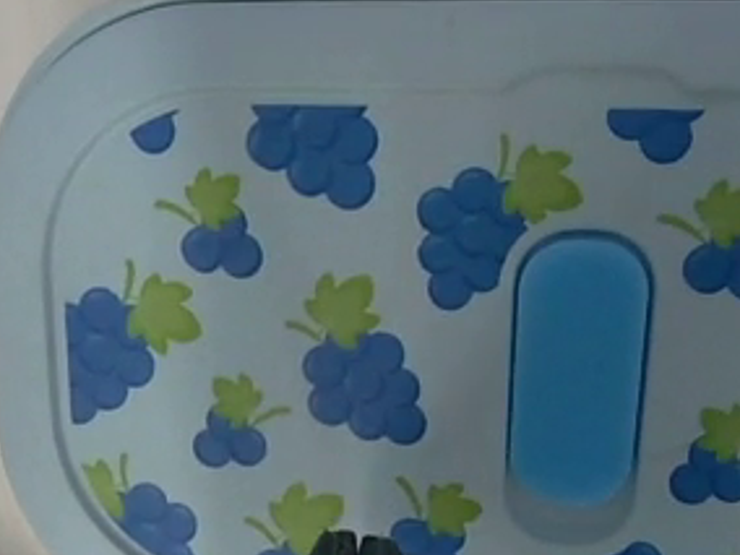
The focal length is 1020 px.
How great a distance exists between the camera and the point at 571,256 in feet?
0.472

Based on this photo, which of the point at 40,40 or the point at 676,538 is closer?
the point at 676,538

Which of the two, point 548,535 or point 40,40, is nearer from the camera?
point 548,535

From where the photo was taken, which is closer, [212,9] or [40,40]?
[212,9]

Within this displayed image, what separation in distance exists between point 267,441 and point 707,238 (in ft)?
0.235

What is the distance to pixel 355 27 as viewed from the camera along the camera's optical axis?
0.472 ft

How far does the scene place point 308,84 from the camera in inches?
5.77

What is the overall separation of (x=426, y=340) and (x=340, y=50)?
0.138 feet

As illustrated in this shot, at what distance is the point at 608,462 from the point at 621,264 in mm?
29

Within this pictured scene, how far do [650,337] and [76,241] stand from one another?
0.086m

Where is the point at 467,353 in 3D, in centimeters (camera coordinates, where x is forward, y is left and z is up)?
(15.0, -1.4, -1.1)

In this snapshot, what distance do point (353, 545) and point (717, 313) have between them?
0.196 feet

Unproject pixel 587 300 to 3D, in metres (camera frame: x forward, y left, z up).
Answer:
(0.145, -0.031, -0.003)

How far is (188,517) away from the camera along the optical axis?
0.535 feet

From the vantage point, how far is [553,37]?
140 millimetres

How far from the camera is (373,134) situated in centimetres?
14.6

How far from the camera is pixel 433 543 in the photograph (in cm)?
15.6

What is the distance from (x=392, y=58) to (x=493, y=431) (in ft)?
0.180

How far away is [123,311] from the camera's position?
0.159 metres

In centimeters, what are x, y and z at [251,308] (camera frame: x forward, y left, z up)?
(15.5, 1.8, -0.5)

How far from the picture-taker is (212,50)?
148 mm
